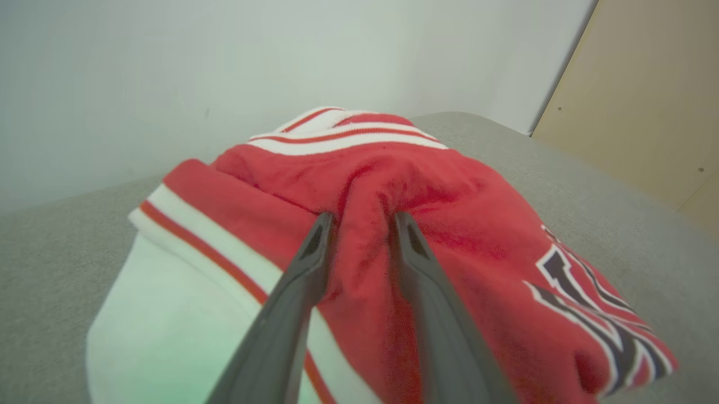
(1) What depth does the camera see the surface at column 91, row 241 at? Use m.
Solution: 0.18 meters.
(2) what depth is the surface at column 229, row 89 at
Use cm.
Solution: 40 centimeters.
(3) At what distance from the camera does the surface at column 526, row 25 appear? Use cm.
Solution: 74 centimeters.
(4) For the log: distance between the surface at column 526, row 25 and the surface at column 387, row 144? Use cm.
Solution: 92 centimeters.
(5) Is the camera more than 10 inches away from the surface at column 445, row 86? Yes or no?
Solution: Yes.
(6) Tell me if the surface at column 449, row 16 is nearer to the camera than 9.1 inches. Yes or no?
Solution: No.
